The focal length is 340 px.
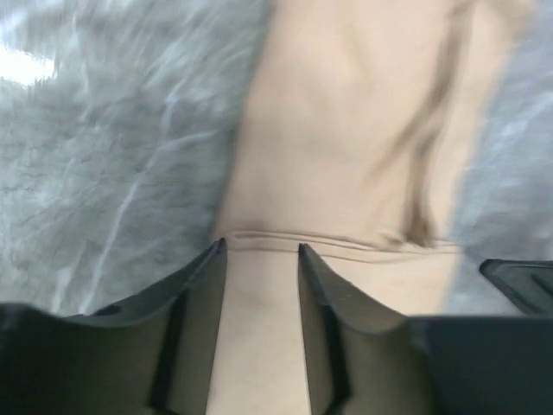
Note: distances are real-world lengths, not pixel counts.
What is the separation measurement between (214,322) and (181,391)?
4.0 cm

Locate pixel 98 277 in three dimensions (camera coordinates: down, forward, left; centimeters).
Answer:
(3.3, 16.2, 8.5)

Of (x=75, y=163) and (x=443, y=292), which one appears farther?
(x=443, y=292)

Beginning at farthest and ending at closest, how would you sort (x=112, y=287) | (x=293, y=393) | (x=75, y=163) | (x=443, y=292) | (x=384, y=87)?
(x=443, y=292) > (x=293, y=393) > (x=384, y=87) > (x=112, y=287) > (x=75, y=163)

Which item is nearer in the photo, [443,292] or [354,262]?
[354,262]

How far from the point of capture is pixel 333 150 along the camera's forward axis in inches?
8.36

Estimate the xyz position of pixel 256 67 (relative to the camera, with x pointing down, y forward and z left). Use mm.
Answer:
(-74, 176, 10)

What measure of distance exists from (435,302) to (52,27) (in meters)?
0.34

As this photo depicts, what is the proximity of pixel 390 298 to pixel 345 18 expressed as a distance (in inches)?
8.32

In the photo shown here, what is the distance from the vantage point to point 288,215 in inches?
8.13

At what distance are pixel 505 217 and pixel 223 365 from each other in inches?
13.14

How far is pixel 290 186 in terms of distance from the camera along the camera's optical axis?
20.3 cm

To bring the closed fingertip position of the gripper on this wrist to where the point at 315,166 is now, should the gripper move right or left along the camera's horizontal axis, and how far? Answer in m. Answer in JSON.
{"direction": "right", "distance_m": 0.031}

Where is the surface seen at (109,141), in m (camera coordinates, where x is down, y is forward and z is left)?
(-0.030, 0.150, 0.074)

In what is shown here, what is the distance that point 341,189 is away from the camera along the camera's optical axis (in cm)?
22.3

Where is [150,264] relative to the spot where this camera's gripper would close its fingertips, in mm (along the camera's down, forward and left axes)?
(11, 25, 58)

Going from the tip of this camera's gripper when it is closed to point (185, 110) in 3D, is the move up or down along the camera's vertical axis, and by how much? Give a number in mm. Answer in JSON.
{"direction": "up", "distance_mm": 66}

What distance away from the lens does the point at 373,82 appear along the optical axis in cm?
21.7

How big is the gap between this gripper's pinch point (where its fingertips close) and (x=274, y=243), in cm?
5.8

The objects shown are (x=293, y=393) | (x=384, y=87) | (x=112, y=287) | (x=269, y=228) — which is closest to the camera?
(x=112, y=287)

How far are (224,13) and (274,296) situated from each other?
0.16m

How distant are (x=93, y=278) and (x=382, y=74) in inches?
8.15

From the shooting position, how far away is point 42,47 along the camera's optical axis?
5.10 inches

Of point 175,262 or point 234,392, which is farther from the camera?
point 234,392

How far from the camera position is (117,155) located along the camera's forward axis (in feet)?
0.50

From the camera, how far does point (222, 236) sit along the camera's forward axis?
19.0cm

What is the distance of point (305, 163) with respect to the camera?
0.20m
